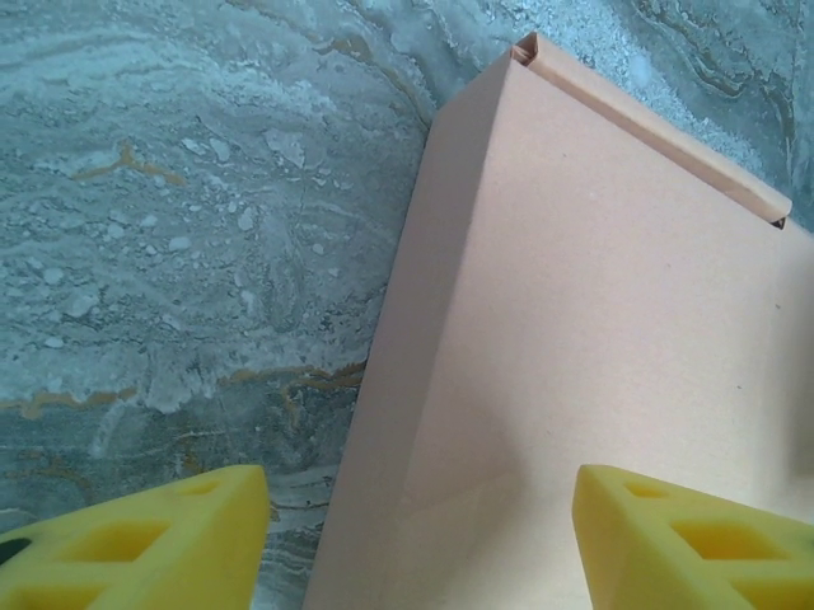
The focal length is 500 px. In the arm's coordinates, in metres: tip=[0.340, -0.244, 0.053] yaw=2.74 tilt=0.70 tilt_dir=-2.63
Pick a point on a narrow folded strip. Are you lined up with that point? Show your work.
Narrow folded strip: pixel (649, 121)
Spot straight below the gripper: (420, 493)
Error right in the picture ≈ 0.058 m
Error up in the picture ≈ 0.082 m
Picture right, in the arm's axes = (cos(yaw), sin(yaw)) = (cos(2.74), sin(2.74)) = (-0.920, 0.391)
Picture up, in the arm's axes = (-sin(yaw), cos(yaw)) = (-0.391, -0.920)
Move = error right * picture right + error up * picture up = 0.058 * (-0.920, 0.391) + 0.082 * (-0.391, -0.920) = (-0.085, -0.053) m
New position = tip + move = (0.340, -0.244) + (-0.085, -0.053) = (0.255, -0.297) m
Distance to move = sqrt((-0.085)^2 + (-0.053)^2) = 0.100 m
Lined up (within 0.02 m)? 0.100 >= 0.02, so no
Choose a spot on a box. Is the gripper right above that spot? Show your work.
Box: pixel (611, 331)
Spot straight below the gripper: (420, 493)
Error right in the picture ≈ 0.046 m
Error up in the picture ≈ 0.032 m
Picture right, in the arm's axes = (cos(yaw), sin(yaw)) = (cos(2.74), sin(2.74)) = (-0.920, 0.391)
Picture up, in the arm's axes = (-sin(yaw), cos(yaw)) = (-0.391, -0.920)
Move = error right * picture right + error up * picture up = 0.046 * (-0.920, 0.391) + 0.032 * (-0.391, -0.920) = (-0.055, -0.011) m
New position = tip + move = (0.340, -0.244) + (-0.055, -0.011) = (0.285, -0.255) m
Distance to move = sqrt((-0.055)^2 + (-0.011)^2) = 0.056 m
Lined up (within 0.02 m)? 0.056 >= 0.02, so no
